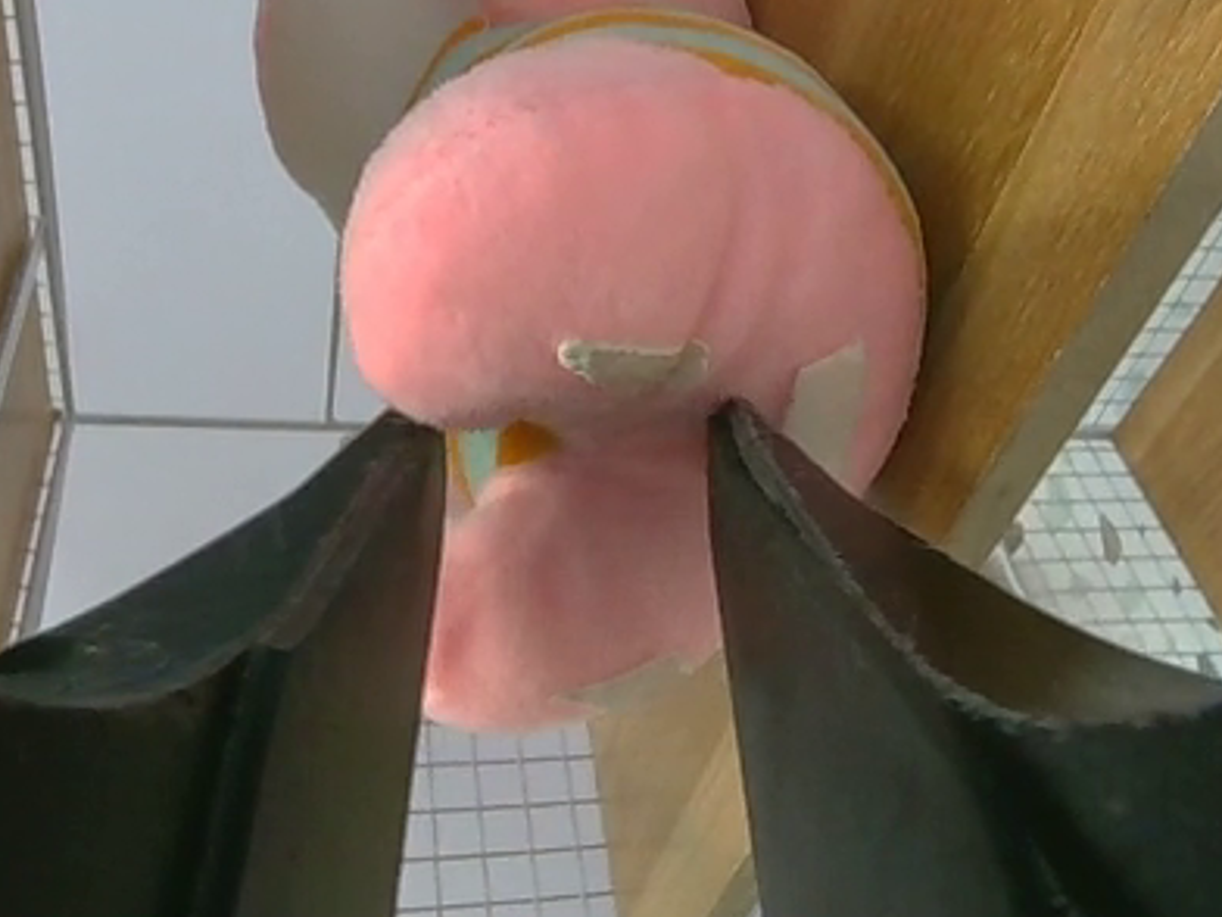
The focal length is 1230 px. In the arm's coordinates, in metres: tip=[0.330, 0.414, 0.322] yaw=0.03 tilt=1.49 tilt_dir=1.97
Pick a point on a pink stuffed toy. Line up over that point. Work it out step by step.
Pink stuffed toy: pixel (615, 219)
Spot straight below the gripper: (860, 443)
Offset right in the image ≈ 0.031 m (as if seen from straight overhead; perspective puts the point's pixel left of the landing spot)
Offset up in the image ≈ 0.016 m
Image right, in the arm's axes = (cos(yaw), sin(yaw)) = (cos(0.03), sin(0.03)) = (1.000, 0.030)
Image up, in the arm's axes = (-sin(yaw), cos(yaw)) = (-0.030, 1.000)
Move = offset right × image right + offset up × image up = 0.031 × (1.000, 0.030) + 0.016 × (-0.030, 1.000) = (0.031, 0.017) m
New position = tip + move = (0.330, 0.414) + (0.031, 0.017) = (0.361, 0.431) m
Distance to move = √(0.031² + 0.017²) = 0.035 m
Lined up before moving (within 0.02 m)? 0.035 ≥ 0.02, so no
